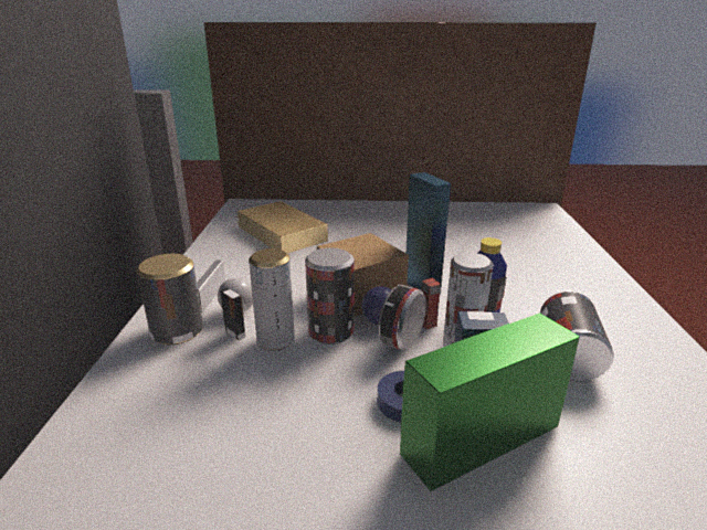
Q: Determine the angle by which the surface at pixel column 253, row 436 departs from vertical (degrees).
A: 90°
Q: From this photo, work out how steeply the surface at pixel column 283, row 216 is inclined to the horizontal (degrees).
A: 0°
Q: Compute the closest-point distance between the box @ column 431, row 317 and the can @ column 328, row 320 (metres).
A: 0.10 m
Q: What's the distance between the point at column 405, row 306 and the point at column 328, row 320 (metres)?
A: 0.11 m
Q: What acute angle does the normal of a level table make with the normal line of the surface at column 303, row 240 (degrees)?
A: 90°
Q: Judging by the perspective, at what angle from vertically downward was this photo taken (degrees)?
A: 64°
